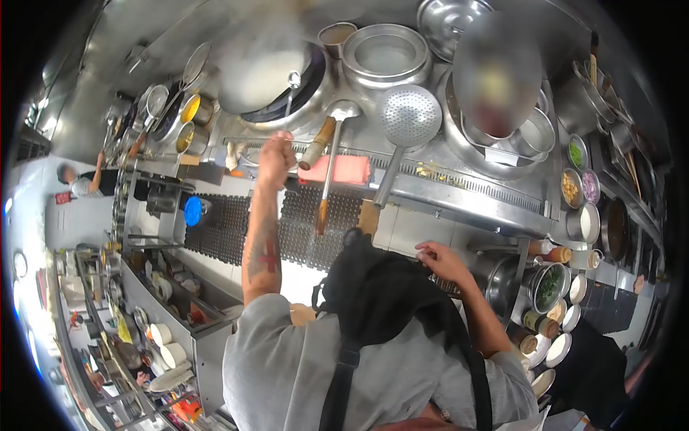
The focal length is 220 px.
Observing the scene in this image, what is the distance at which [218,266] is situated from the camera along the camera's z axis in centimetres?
169.0

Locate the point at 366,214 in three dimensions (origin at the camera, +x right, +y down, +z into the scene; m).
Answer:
(0.153, -0.059, 1.467)

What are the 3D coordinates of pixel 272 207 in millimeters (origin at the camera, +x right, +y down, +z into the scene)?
(-147, -33, 438)

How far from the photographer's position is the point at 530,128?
2.101ft

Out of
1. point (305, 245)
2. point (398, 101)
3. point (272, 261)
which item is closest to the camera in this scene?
point (272, 261)

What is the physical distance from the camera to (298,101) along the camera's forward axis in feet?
2.464

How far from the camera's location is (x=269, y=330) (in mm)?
233

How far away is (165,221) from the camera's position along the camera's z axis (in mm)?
1727

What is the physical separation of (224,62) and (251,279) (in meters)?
0.904

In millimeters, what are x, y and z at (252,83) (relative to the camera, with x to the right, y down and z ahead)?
(-339, -522, 649)

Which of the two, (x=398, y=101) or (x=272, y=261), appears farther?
(x=398, y=101)

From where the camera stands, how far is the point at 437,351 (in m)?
0.245

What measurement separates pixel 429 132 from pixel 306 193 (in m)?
1.054

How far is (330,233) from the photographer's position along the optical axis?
4.961 feet

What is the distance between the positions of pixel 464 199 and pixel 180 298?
1.889m

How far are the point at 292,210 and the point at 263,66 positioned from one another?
1076mm

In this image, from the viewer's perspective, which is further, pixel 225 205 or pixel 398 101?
pixel 225 205

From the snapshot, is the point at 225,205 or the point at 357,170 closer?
the point at 357,170

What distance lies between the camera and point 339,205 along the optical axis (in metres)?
1.535

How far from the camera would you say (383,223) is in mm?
1474

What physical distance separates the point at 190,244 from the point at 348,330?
2.306m

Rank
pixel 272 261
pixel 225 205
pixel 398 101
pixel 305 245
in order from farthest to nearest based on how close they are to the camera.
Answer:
pixel 225 205
pixel 305 245
pixel 398 101
pixel 272 261

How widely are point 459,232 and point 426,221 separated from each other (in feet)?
0.861
